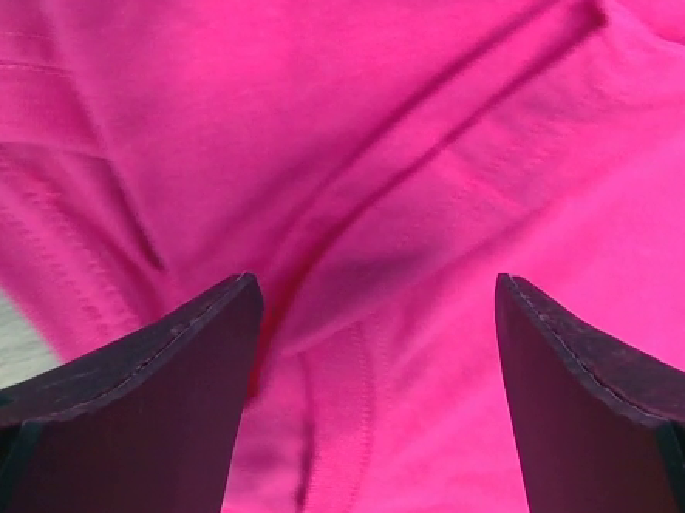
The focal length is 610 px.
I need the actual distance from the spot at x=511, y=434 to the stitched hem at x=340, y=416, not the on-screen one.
Around 0.060 meters
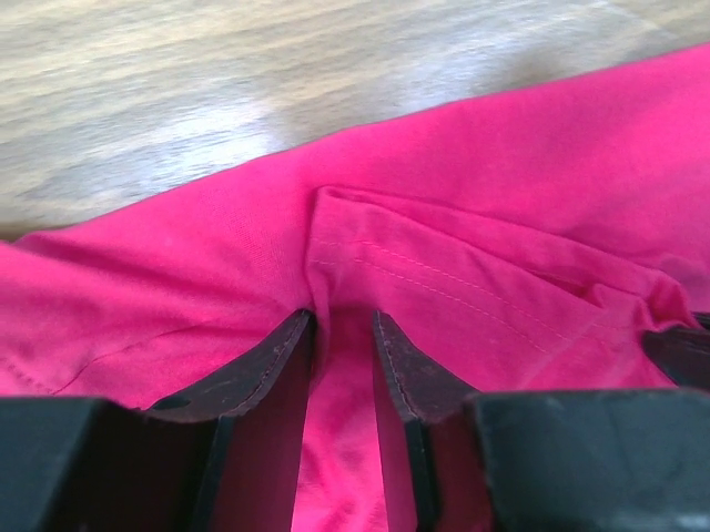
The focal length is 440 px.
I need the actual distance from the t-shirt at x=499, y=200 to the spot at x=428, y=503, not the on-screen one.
Around 0.110 meters
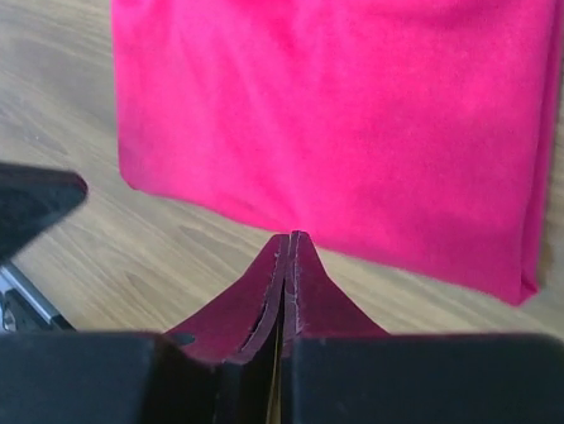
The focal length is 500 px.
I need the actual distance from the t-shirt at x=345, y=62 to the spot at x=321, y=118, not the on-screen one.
Around 0.026 meters
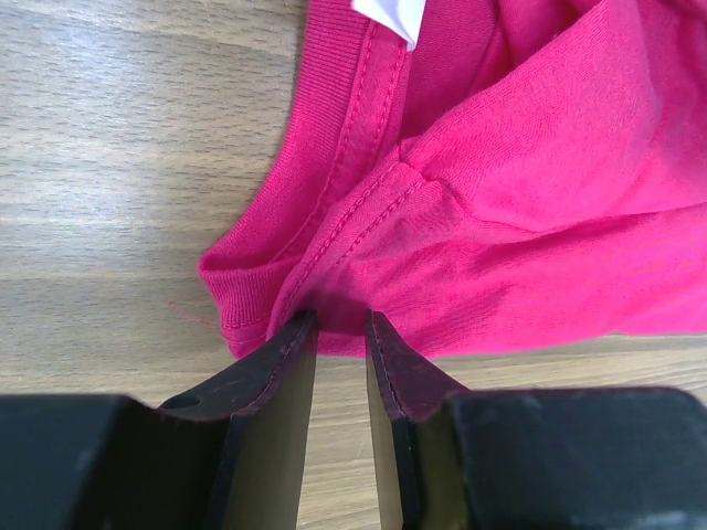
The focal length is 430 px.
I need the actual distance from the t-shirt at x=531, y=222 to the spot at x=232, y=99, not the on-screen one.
Around 0.099 meters
